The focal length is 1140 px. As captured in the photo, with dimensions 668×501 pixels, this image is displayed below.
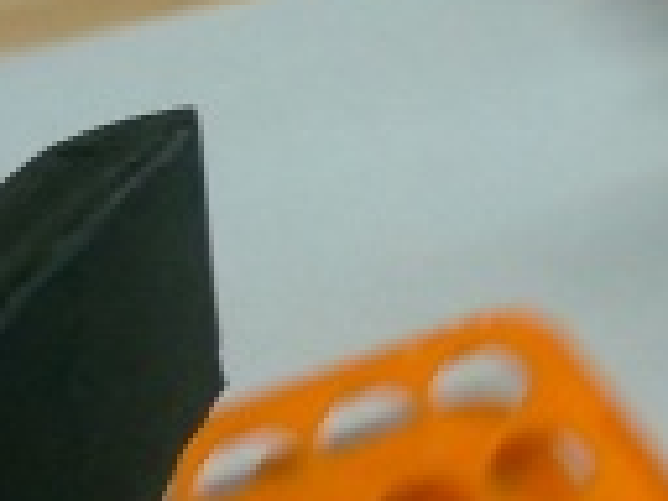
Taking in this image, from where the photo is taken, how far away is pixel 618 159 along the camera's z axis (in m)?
0.343

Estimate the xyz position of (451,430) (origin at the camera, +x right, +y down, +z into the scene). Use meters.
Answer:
(0.022, 0.033, 0.212)

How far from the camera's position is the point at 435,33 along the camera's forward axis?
39.7 cm

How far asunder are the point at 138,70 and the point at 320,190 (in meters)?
0.086

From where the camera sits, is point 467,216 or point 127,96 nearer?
point 467,216

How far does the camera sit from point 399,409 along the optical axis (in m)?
0.277

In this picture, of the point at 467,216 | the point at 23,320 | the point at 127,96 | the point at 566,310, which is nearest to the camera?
the point at 23,320

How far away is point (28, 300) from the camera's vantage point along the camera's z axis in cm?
7.4

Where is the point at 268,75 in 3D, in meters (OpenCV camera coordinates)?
(-0.020, -0.058, 0.382)

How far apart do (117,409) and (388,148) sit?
0.272 m

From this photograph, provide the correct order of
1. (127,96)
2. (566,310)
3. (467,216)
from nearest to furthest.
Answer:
(566,310) → (467,216) → (127,96)

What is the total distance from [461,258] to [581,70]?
10.2 centimetres

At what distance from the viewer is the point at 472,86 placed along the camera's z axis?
14.69 inches

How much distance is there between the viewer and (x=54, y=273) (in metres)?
0.077

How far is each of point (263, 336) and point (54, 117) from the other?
0.378 feet

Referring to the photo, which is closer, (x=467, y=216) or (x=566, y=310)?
(x=566, y=310)

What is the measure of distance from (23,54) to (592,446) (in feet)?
0.850

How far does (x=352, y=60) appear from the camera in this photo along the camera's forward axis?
387 mm

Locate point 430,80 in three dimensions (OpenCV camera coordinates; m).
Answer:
(0.032, -0.056, 0.377)

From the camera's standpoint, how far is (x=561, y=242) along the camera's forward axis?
31.7 cm

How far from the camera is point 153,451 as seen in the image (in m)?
0.091

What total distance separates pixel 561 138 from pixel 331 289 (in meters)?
0.094
